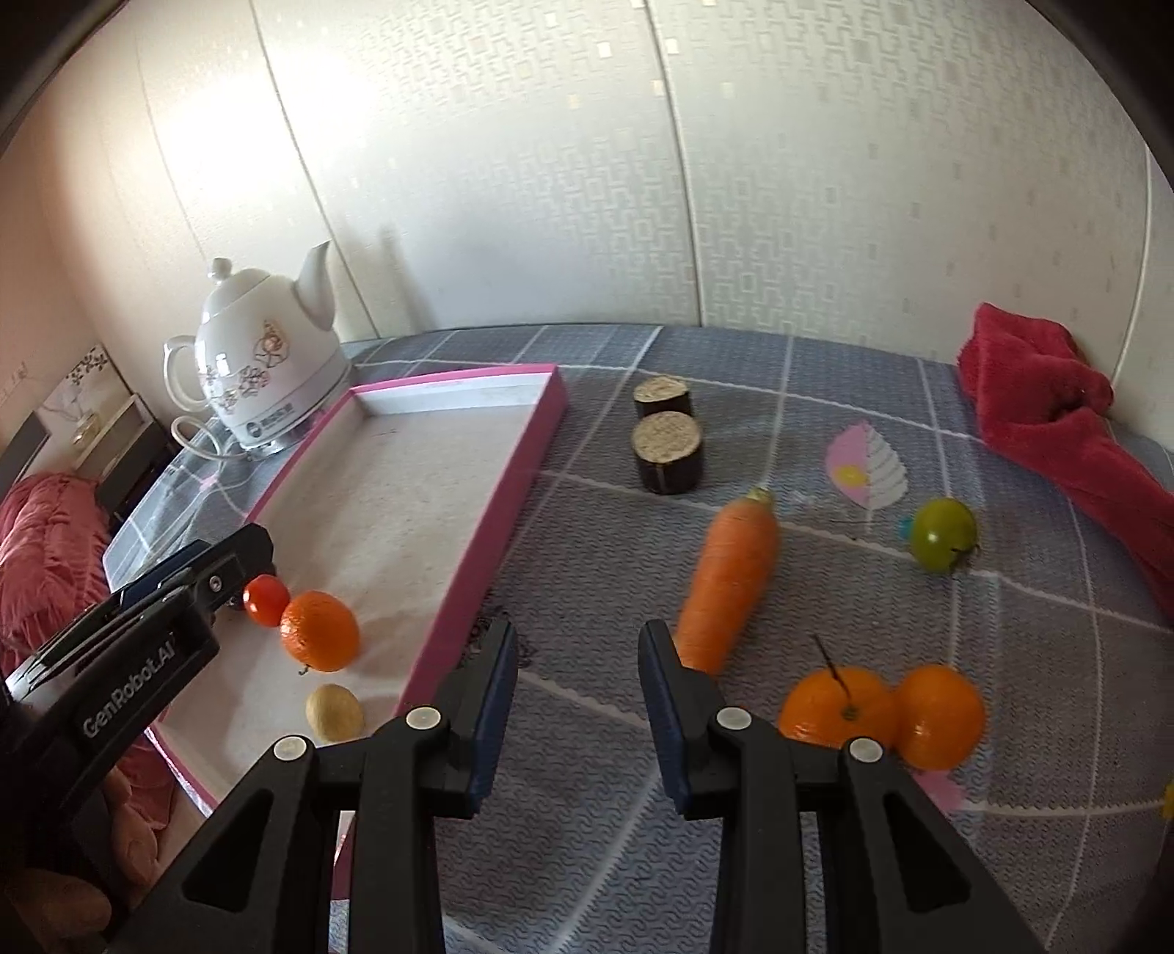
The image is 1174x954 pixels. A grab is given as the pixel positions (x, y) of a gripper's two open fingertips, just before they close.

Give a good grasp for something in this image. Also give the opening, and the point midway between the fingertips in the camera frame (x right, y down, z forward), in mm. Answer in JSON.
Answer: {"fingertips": [[617, 469], [723, 460]], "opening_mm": 54, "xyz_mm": [47, -24, 223]}

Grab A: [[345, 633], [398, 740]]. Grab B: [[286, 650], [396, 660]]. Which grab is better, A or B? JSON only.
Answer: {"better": "B", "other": "finger_hits_object"}

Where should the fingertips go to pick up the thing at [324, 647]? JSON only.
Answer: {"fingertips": [[307, 693], [369, 600]]}

